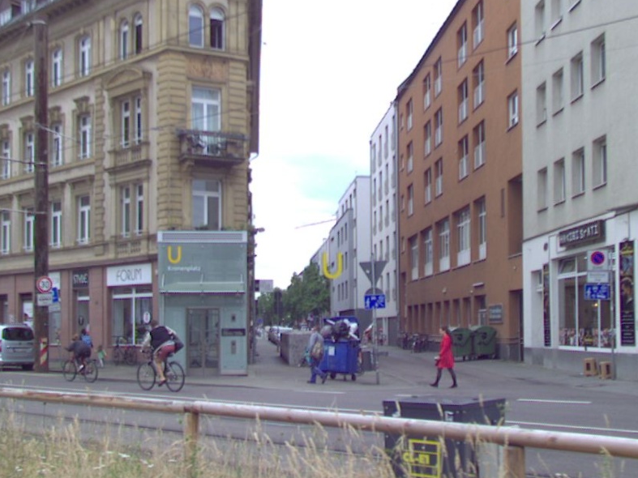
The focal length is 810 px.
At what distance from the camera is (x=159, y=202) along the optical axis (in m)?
31.3

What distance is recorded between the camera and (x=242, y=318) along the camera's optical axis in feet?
83.2

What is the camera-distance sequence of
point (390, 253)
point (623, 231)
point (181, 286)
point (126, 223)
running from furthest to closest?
point (390, 253) > point (126, 223) > point (181, 286) > point (623, 231)

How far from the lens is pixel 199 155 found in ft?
102

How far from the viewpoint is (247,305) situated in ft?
83.5

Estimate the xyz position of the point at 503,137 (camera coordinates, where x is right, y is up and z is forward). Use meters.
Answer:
(7.68, 4.08, 34.36)

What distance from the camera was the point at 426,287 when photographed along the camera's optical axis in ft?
159

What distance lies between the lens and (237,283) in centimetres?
2550

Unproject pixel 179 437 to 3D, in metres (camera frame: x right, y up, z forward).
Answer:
(-1.89, -2.61, 10.68)

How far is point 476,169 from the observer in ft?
126

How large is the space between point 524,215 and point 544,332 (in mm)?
4400

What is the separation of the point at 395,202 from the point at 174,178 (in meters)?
29.5

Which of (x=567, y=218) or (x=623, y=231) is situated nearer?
(x=623, y=231)

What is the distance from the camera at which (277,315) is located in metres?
49.7

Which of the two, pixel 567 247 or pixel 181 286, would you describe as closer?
pixel 181 286

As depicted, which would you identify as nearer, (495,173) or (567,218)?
(567,218)

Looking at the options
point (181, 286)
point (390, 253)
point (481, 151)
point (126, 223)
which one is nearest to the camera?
point (181, 286)

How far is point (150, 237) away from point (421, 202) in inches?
897

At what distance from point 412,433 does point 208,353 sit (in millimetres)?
15148

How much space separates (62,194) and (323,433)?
27703mm

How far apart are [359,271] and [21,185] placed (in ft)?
147

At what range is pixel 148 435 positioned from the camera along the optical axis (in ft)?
36.5

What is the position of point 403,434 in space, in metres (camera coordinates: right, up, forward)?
(1.15, -2.61, 10.92)
